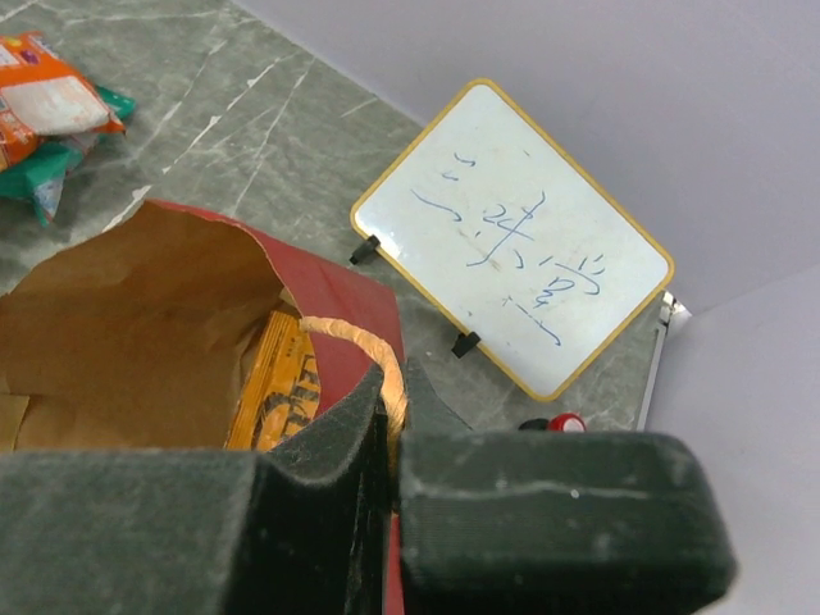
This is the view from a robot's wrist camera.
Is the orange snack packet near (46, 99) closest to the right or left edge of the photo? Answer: Left
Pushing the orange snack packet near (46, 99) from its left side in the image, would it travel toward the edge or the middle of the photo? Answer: The middle
